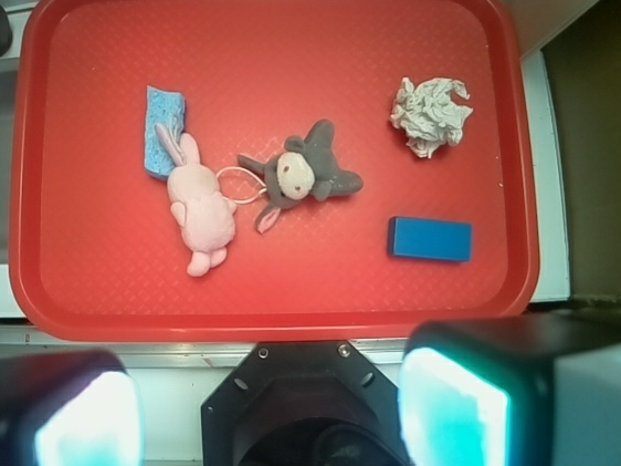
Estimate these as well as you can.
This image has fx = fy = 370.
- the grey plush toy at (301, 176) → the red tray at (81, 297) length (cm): 19
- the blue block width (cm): 3
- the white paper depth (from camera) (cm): 26
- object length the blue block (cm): 7
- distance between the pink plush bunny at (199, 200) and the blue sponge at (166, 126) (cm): 6
